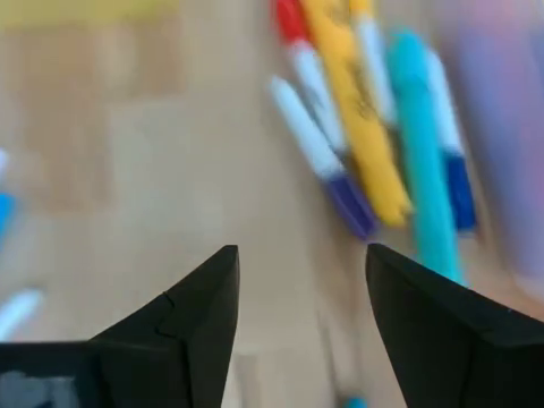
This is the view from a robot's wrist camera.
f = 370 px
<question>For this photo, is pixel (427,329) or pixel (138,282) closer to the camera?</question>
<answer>pixel (427,329)</answer>
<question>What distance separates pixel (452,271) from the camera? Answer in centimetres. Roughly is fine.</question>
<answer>16 centimetres</answer>
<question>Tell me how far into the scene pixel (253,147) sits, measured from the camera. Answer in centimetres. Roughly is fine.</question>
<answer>18 centimetres</answer>
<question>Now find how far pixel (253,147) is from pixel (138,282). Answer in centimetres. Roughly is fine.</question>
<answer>8 centimetres</answer>
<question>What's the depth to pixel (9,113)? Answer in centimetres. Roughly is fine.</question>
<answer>18 centimetres</answer>
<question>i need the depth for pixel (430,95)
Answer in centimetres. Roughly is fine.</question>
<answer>17 centimetres</answer>
